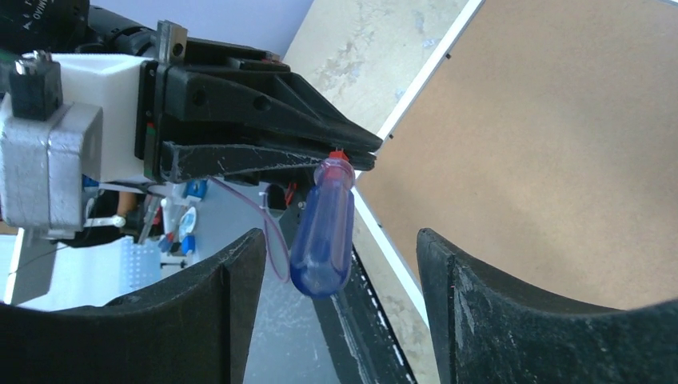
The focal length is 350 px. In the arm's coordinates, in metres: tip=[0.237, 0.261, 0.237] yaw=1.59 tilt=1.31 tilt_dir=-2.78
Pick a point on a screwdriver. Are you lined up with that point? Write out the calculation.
Screwdriver: at (323, 239)
Where the gripper would land if lowered straight down: (551, 255)
Error right in the picture ≈ 0.024 m (as if seen from straight overhead; perspective puts the point's pixel left of the landing spot)
Error up in the picture ≈ -0.007 m (as if seen from straight overhead; perspective puts the point's pixel above the landing spot)
Picture right, in the arm's axes = (cos(yaw), sin(yaw)) = (cos(1.59), sin(1.59)) = (-0.019, 1.000)
Picture up, in the arm's axes = (-sin(yaw), cos(yaw)) = (-1.000, -0.019)
Move = error right × picture right + error up × picture up = 0.024 × (-0.019, 1.000) + (-0.007) × (-1.000, -0.019) = (0.007, 0.024) m
New position = tip + move = (0.237, 0.261) + (0.007, 0.024) = (0.244, 0.285) m
Length of the move = √(0.007² + 0.024²) = 0.025 m
Lined up (within 0.02 m)? 0.025 ≥ 0.02, so no
